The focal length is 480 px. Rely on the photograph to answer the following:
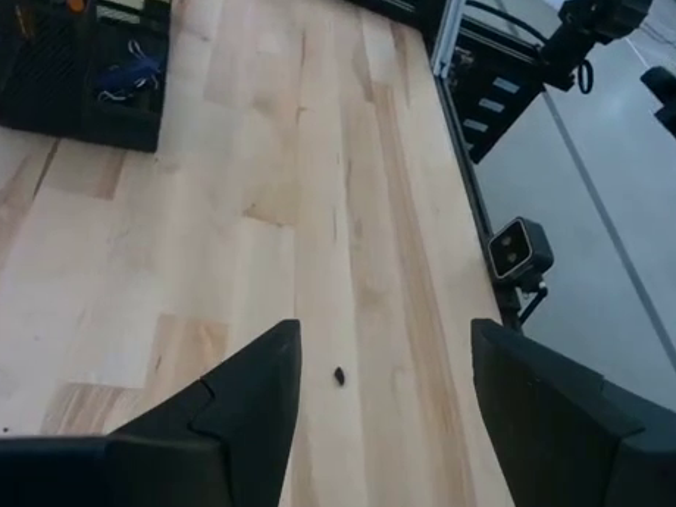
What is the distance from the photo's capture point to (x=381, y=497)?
28.1cm

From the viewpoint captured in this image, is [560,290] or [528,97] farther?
[560,290]

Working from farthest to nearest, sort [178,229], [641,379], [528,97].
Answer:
[641,379], [528,97], [178,229]

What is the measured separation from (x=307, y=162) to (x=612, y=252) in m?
2.165

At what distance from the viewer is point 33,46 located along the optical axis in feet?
0.953

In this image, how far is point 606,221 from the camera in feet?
7.555

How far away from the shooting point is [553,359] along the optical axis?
0.271ft

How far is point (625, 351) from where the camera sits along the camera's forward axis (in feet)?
5.918

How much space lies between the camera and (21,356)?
0.822 ft

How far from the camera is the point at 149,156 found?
360 mm

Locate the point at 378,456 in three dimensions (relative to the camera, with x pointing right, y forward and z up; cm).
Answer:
(2.5, 29.5, -12.7)

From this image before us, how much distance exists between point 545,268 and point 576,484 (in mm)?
360

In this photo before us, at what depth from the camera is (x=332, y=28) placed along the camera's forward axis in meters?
0.587

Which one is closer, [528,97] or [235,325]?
[235,325]

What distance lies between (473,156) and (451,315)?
51.8 centimetres

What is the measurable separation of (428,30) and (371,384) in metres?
0.541

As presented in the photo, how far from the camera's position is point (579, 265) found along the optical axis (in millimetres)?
2007

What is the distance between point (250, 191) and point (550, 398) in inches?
13.09

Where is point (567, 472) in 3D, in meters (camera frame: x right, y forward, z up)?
(0.033, 0.067, -0.032)

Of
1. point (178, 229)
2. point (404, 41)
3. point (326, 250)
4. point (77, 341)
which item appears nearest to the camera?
point (77, 341)

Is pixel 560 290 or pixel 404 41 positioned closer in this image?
pixel 404 41

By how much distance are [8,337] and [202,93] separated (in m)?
0.260

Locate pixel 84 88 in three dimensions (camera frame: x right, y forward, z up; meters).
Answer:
(-0.170, 0.319, 0.110)
